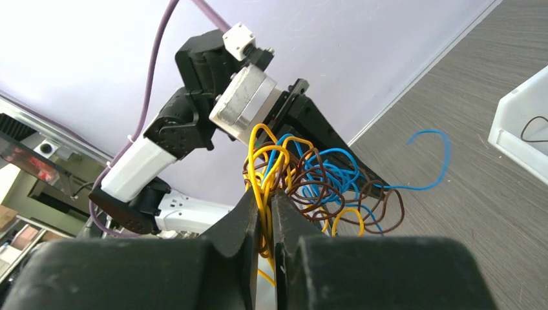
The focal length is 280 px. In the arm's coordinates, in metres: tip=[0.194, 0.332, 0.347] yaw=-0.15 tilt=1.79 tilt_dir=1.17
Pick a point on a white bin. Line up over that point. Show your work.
White bin: at (524, 104)
Where the gripper would land: below the image
Offset right in the image: about 0.201 m
Offset up in the image: about 0.216 m
Image right, in the arm's axes = (cos(yaw), sin(yaw)) = (cos(-0.15), sin(-0.15)) = (0.989, -0.149)
Image up, in the arm's axes = (-sin(yaw), cos(yaw)) = (0.149, 0.989)
Move = offset right * image right + offset up * image up = 0.201 * (0.989, -0.149) + 0.216 * (0.149, 0.989) = (0.231, 0.184) m
New position = tip + move = (0.194, 0.332) + (0.231, 0.184) = (0.425, 0.516) m
Distance to move = sqrt(0.231^2 + 0.184^2) = 0.295 m
Lined up already (within 0.02 m)? 0.295 >= 0.02, so no
